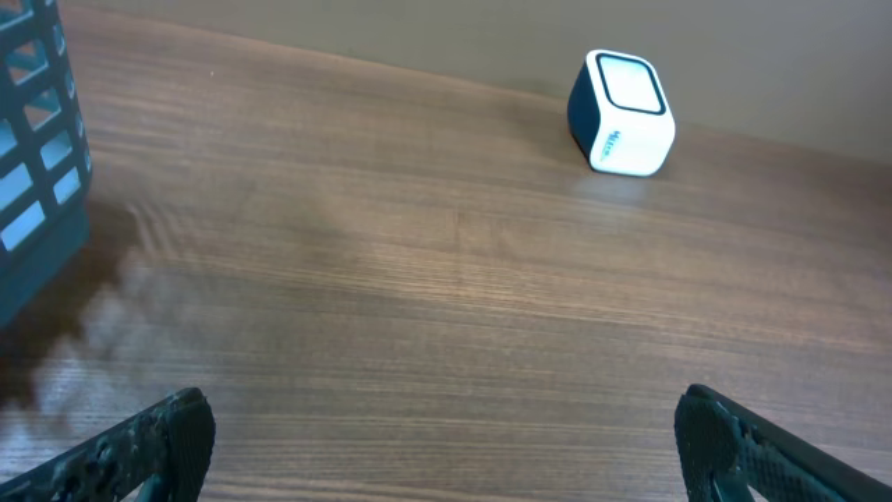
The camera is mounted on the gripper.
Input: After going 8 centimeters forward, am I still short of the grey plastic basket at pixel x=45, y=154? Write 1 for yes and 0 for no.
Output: 1
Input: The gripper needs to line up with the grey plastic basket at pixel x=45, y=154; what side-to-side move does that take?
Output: 19.3 centimeters to the left.
